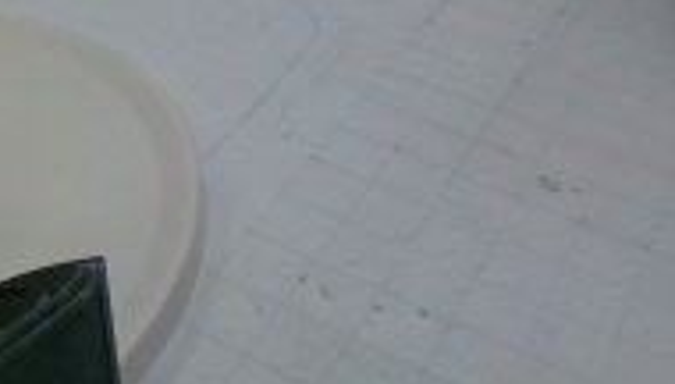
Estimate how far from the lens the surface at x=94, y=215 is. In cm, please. ~24 centimetres
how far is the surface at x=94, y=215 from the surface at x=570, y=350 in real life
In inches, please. ~6 inches
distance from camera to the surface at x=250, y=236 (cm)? ~25 centimetres
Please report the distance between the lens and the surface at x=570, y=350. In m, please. ~0.22 metres
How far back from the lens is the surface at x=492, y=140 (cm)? ~29 centimetres
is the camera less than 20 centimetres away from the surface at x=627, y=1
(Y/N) N
